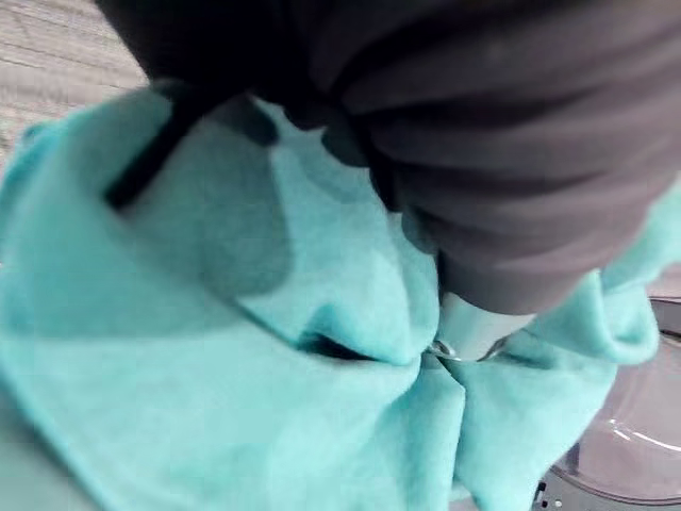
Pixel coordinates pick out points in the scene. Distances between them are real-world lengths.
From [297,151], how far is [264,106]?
0.036ft

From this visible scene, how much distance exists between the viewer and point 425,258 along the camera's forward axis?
0.247 feet

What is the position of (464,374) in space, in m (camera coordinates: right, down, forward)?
(0.035, 0.032, 0.096)

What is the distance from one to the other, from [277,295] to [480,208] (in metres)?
0.043

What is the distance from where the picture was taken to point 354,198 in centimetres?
6.9

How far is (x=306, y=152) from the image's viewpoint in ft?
0.219

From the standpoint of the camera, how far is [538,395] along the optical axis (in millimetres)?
93

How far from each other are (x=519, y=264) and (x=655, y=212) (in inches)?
1.38

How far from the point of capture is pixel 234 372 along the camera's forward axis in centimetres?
6.4

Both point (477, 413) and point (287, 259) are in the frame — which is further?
point (477, 413)

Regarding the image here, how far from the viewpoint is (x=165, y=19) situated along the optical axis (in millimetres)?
65

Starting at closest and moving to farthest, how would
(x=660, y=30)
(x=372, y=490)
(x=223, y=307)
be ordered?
(x=660, y=30) → (x=223, y=307) → (x=372, y=490)

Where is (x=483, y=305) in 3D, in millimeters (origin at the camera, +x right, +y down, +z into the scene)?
(32, 9, 77)

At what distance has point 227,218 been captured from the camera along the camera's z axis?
63mm

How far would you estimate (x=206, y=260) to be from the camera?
62 millimetres

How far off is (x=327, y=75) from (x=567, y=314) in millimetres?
79

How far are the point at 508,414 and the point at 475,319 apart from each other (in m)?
0.037

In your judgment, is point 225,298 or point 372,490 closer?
point 225,298

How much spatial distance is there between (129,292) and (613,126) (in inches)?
3.25

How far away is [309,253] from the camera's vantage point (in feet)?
0.214

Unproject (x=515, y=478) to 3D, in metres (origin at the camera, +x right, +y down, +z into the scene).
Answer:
(0.050, 0.064, 0.096)

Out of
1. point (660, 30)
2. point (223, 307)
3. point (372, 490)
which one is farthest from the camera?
point (372, 490)
